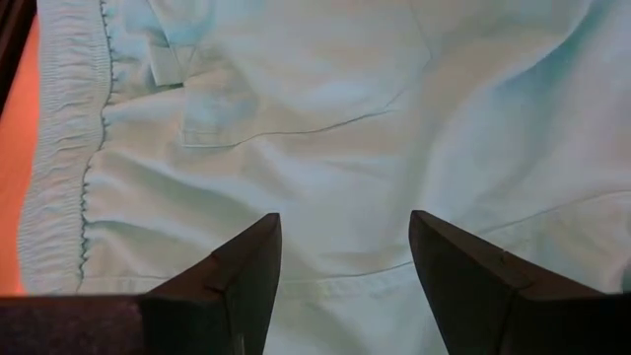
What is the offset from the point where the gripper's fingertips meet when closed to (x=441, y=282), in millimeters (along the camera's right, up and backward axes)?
(23, -9, 25)

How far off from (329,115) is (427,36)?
93 mm

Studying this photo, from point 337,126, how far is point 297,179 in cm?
4.6

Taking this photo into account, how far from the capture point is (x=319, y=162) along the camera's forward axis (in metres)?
0.206

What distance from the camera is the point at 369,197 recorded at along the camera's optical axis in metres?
0.196

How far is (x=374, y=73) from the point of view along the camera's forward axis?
22.3cm

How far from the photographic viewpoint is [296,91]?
0.734ft

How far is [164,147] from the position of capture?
198 millimetres

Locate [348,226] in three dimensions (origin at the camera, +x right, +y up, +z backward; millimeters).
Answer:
(20, -29, -191)

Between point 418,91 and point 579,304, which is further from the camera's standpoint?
point 418,91

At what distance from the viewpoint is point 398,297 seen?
0.177 meters

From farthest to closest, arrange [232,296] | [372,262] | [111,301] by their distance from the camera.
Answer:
[372,262], [232,296], [111,301]

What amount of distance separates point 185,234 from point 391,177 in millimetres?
130

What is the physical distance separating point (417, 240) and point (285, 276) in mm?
105

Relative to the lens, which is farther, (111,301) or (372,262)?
(372,262)

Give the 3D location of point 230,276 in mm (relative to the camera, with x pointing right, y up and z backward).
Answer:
(-17, -20, -63)

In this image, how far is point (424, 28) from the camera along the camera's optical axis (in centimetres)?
22.9

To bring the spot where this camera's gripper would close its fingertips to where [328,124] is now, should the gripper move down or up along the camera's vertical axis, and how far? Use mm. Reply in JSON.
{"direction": "up", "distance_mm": 54}

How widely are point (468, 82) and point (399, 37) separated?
0.059 meters

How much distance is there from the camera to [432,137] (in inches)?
8.14

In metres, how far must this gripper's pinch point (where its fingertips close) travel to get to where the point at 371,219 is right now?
0.086

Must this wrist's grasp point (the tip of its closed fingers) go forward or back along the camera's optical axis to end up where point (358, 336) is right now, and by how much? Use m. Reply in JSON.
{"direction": "forward", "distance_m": 0.062}

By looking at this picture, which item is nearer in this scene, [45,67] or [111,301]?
[111,301]

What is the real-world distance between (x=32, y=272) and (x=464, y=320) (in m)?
0.238

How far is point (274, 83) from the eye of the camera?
226mm

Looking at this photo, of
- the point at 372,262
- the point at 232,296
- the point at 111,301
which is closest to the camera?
the point at 111,301

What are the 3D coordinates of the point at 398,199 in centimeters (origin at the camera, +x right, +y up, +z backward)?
(5.1, -1.3, -19.5)
